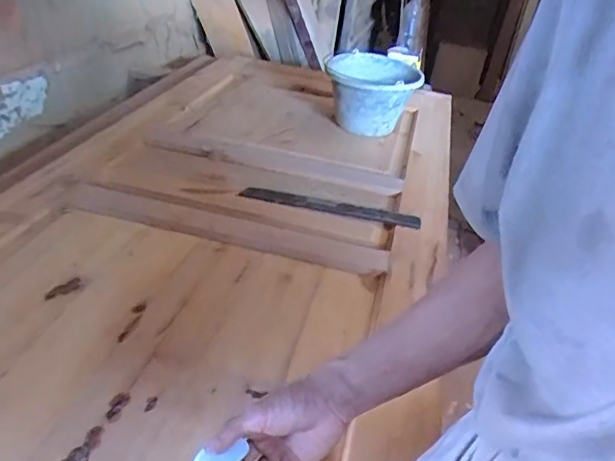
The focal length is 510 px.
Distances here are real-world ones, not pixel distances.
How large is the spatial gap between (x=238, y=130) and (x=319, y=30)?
51.14 inches

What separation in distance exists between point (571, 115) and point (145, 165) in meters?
0.971

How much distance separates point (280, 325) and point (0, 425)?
360 millimetres

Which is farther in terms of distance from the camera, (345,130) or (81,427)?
(345,130)

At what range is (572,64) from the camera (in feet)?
0.955

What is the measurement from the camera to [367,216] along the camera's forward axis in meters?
1.046

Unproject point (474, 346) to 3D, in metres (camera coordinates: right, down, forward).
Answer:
(0.153, 0.106, 0.471)

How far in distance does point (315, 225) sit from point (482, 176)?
0.619m

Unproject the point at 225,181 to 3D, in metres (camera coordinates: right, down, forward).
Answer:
(-0.180, -0.107, 1.123)

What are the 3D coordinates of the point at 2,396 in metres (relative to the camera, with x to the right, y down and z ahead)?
(-0.355, 0.193, 0.599)

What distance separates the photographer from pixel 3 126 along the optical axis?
4.310 feet

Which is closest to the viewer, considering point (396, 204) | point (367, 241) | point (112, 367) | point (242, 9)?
point (112, 367)

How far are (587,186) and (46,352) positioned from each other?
649 mm

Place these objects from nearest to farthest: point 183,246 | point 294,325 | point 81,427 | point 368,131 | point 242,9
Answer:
1. point 81,427
2. point 294,325
3. point 183,246
4. point 368,131
5. point 242,9

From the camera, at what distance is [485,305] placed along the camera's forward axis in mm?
461

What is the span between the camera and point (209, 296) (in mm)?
794

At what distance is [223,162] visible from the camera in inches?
47.76

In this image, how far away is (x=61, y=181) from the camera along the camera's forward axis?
105.9 centimetres

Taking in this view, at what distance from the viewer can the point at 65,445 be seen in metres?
0.563

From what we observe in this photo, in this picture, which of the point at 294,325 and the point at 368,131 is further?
the point at 368,131

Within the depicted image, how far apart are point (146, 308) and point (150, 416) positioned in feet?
0.633

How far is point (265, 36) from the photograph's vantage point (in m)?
2.425

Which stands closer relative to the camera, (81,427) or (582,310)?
(582,310)
